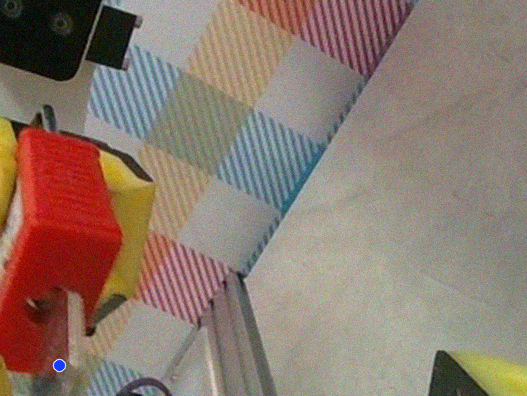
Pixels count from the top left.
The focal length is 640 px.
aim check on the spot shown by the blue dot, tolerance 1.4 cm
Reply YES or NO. NO
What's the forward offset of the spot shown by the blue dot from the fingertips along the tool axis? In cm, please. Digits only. 2.0
